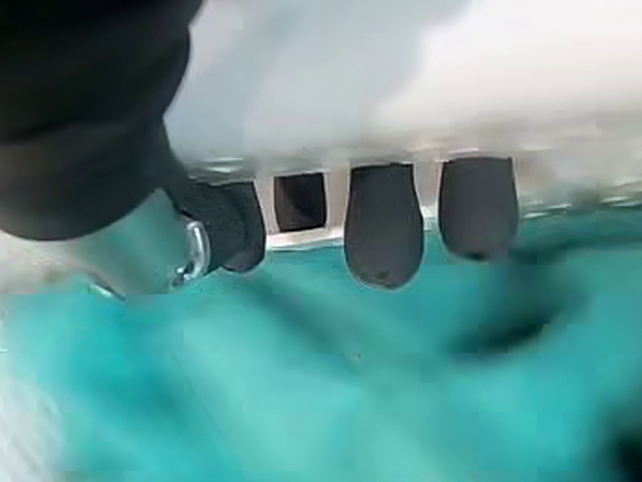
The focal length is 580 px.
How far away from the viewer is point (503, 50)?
0.062m

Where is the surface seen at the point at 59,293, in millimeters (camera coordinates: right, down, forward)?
(-73, 15, 164)

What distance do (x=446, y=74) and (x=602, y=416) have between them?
0.104 meters

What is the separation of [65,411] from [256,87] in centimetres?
12.8

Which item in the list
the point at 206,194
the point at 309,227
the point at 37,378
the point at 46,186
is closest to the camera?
the point at 46,186

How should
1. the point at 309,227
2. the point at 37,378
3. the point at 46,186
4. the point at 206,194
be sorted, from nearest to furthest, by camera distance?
1. the point at 46,186
2. the point at 206,194
3. the point at 309,227
4. the point at 37,378

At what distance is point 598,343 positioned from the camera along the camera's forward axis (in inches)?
5.30

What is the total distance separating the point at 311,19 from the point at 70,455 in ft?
0.474

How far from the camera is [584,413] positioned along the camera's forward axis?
13.4cm

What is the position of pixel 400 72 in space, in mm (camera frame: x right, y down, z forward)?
(9, -19, 65)

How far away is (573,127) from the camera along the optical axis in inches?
2.70

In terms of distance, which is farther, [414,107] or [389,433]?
[389,433]

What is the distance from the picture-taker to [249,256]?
0.330 feet

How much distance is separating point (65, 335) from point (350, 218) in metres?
0.104

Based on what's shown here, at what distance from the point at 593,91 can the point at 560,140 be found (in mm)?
11

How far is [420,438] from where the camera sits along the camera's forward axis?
0.138 metres

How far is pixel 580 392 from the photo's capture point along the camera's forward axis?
13.5cm

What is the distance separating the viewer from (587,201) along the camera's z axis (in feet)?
0.435

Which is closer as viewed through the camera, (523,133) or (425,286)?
(523,133)

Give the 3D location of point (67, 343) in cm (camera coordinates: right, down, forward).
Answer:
(-7.0, 2.8, 16.2)

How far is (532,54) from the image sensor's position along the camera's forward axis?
0.201 ft

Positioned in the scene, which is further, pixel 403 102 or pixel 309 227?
pixel 309 227
